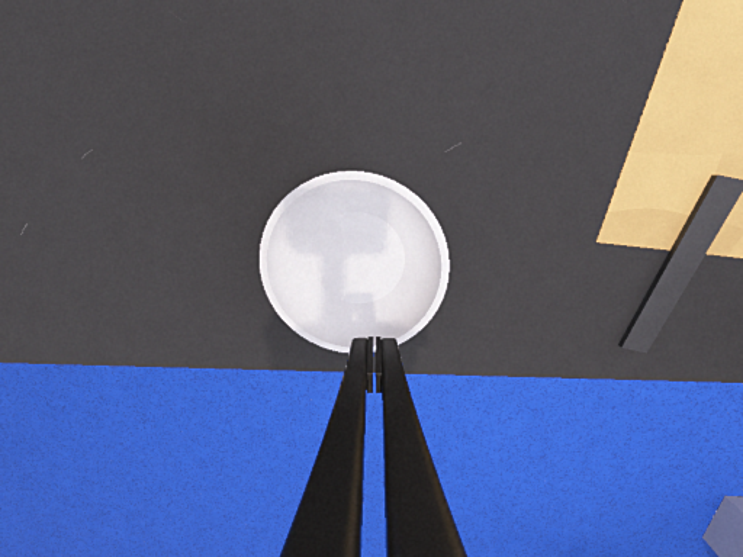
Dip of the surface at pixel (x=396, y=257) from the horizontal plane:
1 deg
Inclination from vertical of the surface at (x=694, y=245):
90 deg
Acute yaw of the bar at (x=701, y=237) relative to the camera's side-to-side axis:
79 deg
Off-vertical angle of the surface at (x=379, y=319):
45 deg
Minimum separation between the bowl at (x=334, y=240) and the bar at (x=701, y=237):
0.12 m
